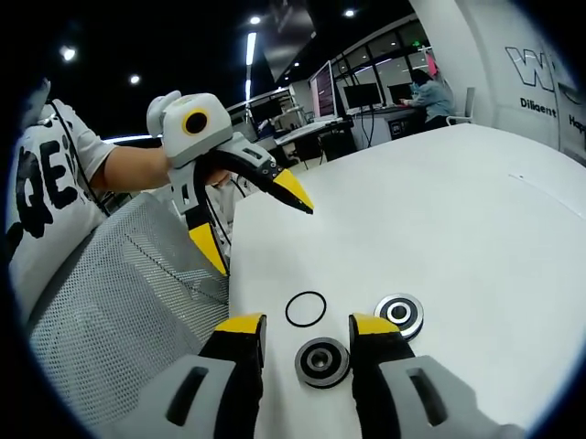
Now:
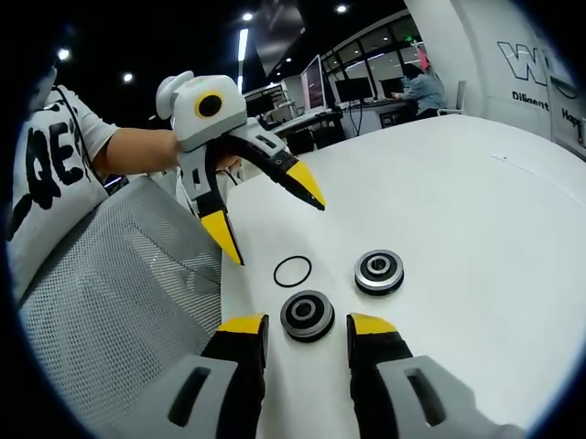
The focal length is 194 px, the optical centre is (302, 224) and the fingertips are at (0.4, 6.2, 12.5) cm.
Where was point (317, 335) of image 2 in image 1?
[333, 383]
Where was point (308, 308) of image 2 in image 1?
[324, 358]
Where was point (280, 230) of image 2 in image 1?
[290, 255]
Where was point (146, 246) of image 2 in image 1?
[147, 269]
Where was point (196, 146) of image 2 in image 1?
[185, 162]
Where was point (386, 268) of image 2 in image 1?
[407, 316]
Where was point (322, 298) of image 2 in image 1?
[339, 347]
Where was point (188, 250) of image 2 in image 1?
[190, 270]
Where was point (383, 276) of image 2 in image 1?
[404, 324]
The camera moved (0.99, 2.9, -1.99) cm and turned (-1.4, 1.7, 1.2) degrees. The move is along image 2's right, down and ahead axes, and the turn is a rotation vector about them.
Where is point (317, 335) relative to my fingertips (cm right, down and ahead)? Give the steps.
In image 1: (333, 383)
Lens distortion: too large to triangulate
Depth by eye ≈ 12.4 cm
Right of the camera ≈ 1.1 cm
Down from the camera ≈ 8.1 cm
From the fingertips = (right, down, depth) − fingertips = (1.1, 8.1, 12.4) − (0.4, 6.2, 12.5) = (0.7, 1.9, -0.1) cm
Between the fingers? no
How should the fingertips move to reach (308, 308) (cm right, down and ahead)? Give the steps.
In image 1: (324, 358)
Lens distortion: too large to triangulate
Depth by eye ≈ 13.7 cm
Right of the camera ≈ 0.5 cm
Down from the camera ≈ 6.4 cm
From the fingertips = (right, down, depth) − fingertips = (0.5, 6.4, 13.7) − (0.4, 6.2, 12.5) = (0.1, 0.2, 1.2) cm
Between the fingers? maybe
